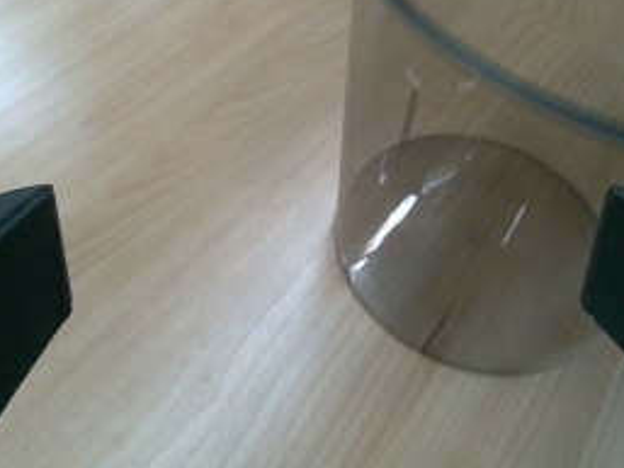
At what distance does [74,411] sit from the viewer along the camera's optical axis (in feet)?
0.721

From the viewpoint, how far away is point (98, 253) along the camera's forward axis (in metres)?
0.260

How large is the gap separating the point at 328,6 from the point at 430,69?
28.0 centimetres

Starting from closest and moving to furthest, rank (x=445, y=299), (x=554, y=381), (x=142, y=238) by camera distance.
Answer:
(x=445, y=299) → (x=554, y=381) → (x=142, y=238)

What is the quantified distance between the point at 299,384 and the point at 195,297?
6.4 centimetres

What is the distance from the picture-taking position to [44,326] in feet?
0.261

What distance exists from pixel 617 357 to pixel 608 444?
4.1 cm

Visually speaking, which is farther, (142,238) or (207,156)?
(207,156)

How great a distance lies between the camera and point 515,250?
0.501 feet

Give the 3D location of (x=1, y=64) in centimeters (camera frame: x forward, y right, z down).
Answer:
(32.9, -20.0, -11.0)

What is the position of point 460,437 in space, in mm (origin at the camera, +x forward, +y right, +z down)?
(223, 62, 85)

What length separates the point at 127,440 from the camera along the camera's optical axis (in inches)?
8.47

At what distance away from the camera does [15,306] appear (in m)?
0.072

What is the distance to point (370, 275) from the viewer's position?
8.64 inches

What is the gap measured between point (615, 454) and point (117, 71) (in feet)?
1.100

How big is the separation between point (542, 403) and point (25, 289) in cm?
22.2

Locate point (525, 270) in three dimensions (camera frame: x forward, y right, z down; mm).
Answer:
(158, 63, 11)

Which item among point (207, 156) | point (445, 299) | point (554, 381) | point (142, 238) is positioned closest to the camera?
point (445, 299)

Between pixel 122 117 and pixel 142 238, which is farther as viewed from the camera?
pixel 122 117

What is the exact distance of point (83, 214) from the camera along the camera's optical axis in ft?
0.891

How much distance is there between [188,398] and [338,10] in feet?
0.931

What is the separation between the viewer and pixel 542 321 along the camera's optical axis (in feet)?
0.589

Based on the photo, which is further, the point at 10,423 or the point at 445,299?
the point at 10,423
